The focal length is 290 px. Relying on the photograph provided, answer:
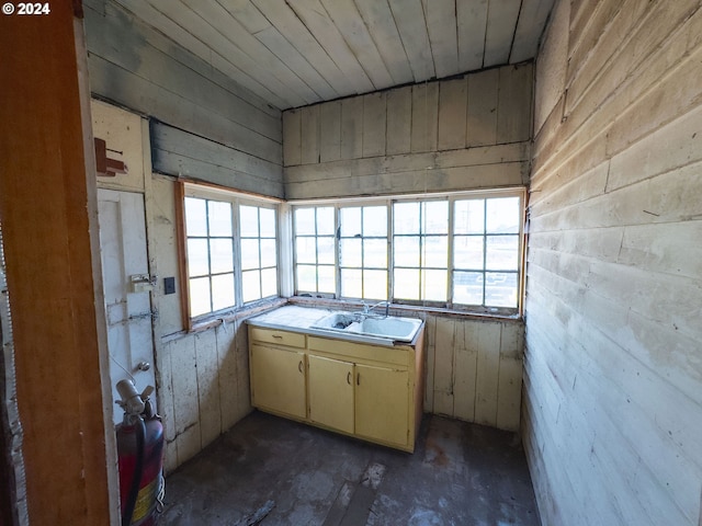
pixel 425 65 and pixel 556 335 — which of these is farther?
pixel 425 65

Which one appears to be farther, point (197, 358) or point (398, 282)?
point (398, 282)

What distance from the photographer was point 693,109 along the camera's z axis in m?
0.57

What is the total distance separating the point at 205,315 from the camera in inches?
85.7

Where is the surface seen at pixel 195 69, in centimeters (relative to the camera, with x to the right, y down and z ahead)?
(-105, -131, 195)

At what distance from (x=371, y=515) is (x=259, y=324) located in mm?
1455

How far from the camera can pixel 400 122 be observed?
7.78ft

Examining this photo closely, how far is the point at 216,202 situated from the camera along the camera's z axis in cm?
223

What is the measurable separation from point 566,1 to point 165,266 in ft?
8.36

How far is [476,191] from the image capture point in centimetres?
222

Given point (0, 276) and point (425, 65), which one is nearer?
point (0, 276)

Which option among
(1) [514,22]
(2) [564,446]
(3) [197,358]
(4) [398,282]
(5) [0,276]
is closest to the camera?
(5) [0,276]

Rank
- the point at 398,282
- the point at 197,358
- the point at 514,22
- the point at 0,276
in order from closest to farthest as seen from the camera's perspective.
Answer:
the point at 0,276, the point at 514,22, the point at 197,358, the point at 398,282

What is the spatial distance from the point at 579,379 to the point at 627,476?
37cm

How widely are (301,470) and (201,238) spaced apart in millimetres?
1735

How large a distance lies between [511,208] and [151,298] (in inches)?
100

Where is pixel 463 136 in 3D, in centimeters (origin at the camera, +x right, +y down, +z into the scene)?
(86, -97, 221)

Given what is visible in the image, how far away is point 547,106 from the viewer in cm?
164

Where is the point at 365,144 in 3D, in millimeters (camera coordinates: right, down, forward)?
(128, -1031, 2498)

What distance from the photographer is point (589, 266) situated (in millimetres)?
1018

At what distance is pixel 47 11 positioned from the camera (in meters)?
0.41

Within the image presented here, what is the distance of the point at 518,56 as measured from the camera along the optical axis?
1.96 meters

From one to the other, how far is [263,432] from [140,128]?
88.5 inches
